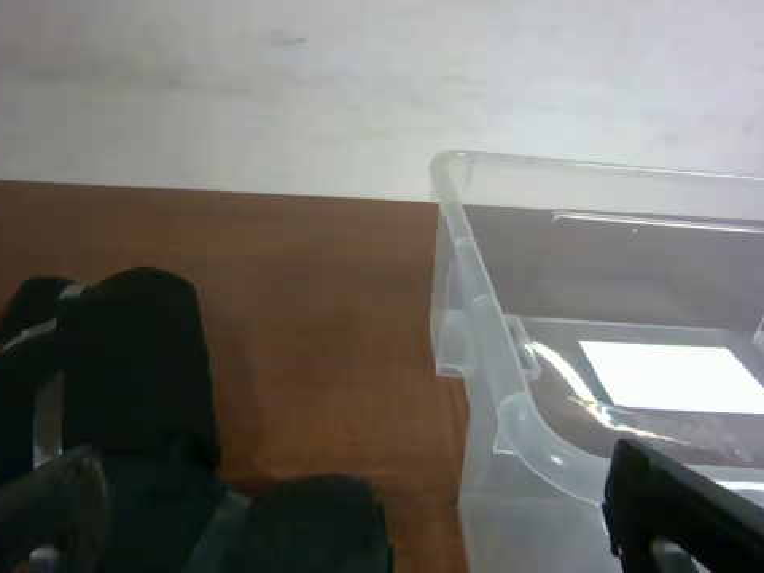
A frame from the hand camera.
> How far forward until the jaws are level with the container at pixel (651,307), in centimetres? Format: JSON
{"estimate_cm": 30.7}
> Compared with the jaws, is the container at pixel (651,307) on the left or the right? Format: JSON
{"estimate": "right"}
